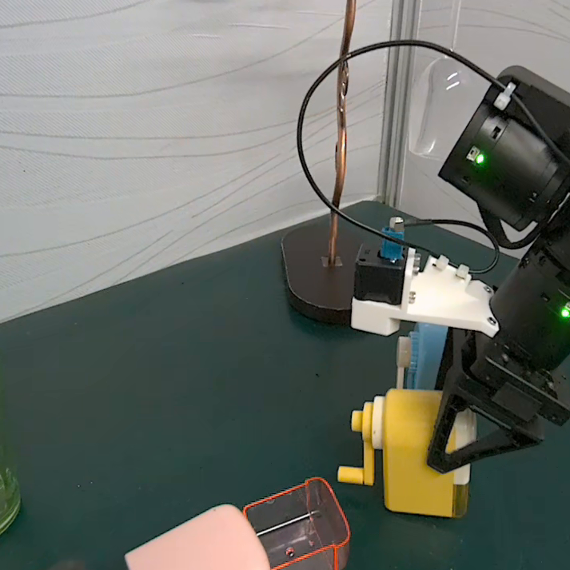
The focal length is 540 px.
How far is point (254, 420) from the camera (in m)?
0.46
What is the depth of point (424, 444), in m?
0.35
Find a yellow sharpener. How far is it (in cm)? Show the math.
Position in the image: (395, 421)
Edges: (400, 512), (412, 390)
Span in the image = sqrt((412 - 400)**2 + (512 - 390)**2) = 123 px
True span ~ 8.6 cm
Depth = focal length * true span / span in the image = 540 * 8.6 / 123 = 37.8 cm
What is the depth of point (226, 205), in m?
0.73
